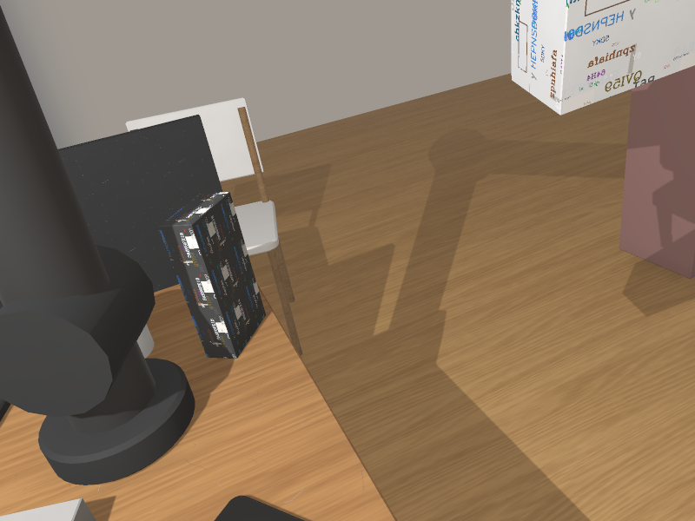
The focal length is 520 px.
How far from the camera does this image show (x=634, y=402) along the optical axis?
4.699 ft

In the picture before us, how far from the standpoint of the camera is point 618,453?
1301 mm

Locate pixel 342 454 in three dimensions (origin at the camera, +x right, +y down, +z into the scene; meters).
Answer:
(-0.004, 0.162, 0.435)

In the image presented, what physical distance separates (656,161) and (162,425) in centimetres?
193.5

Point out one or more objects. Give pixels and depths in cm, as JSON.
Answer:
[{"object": "box", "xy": [215, 273], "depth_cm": 53.9}]

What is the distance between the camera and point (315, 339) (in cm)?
194.9

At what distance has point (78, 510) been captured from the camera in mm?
396

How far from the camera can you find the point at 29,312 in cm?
37.9

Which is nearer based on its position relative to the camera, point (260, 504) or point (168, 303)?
point (260, 504)

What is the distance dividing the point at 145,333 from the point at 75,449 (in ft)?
0.602

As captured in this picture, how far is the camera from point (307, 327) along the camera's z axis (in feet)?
6.640

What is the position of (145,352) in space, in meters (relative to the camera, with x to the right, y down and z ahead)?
(-0.236, 0.108, 0.610)

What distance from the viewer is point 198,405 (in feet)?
1.706

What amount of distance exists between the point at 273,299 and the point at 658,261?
5.041ft

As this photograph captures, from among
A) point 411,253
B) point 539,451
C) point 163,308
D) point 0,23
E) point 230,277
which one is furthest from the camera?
point 411,253

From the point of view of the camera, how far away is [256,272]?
98.99 inches

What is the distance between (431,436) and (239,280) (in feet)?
3.426

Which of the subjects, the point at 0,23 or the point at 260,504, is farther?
the point at 260,504
